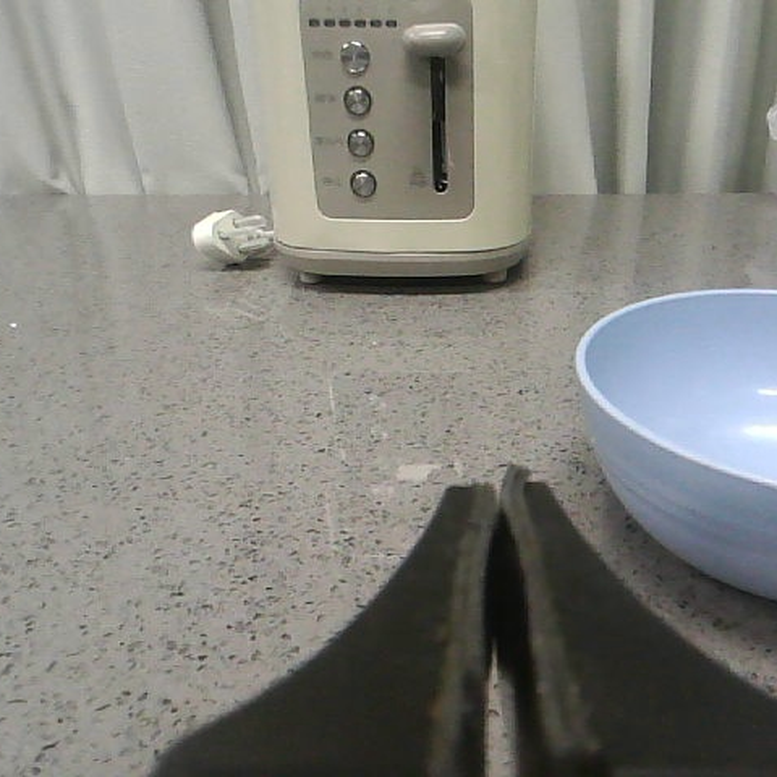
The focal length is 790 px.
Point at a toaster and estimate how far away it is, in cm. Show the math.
Location: (399, 101)
Opposite edges: (266, 141), (531, 141)
Size in the image = 531 − 266 = 265 px
True size ≈ 14.0 cm
Depth = focal length × true size / size in the image = 790 × 14.0 / 265 = 41.7 cm
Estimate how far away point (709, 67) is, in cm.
65.3
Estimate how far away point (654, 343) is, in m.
0.278
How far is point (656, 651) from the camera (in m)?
0.073
